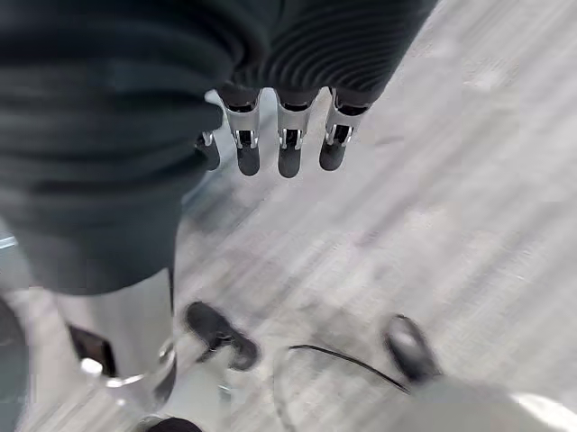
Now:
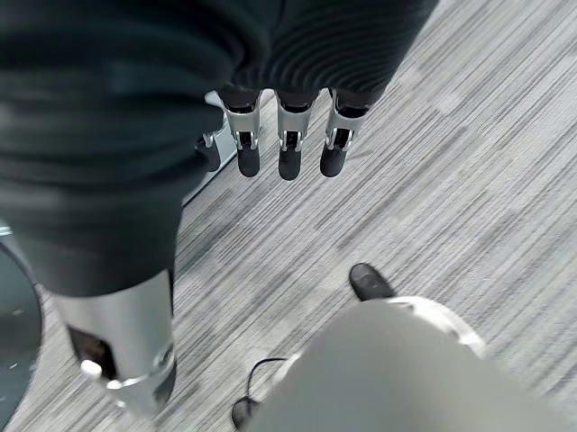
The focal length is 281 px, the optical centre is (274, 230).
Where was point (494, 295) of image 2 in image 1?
[532, 299]
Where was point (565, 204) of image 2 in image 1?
out of view
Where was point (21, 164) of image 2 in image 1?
on the gripper
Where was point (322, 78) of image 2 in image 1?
on the gripper
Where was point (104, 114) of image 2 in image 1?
on the gripper
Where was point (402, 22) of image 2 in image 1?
on the gripper
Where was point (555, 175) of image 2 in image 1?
out of view
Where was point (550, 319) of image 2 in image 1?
out of view
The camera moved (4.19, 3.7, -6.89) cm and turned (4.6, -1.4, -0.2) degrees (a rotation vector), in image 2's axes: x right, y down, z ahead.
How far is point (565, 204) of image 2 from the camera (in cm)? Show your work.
Same point in image 1: out of view, so can't triangulate
Estimated depth: about 52.7 cm
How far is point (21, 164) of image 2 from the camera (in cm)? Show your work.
Same point in image 1: it moves with the camera, so can't triangulate
Estimated depth: about 4.6 cm
